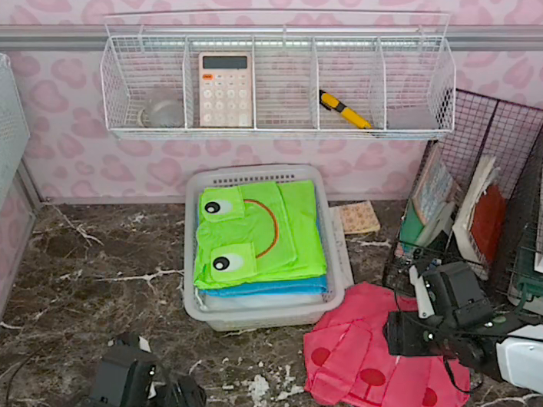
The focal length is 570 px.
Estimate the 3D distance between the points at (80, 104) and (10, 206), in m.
0.28
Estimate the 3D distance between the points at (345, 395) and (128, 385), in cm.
41.6
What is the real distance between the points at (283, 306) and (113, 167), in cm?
50.5
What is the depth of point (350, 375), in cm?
94.7
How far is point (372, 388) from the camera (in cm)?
93.7
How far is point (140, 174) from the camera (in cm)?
122.6
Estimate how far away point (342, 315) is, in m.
1.03
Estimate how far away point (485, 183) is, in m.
1.08
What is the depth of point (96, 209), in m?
1.23
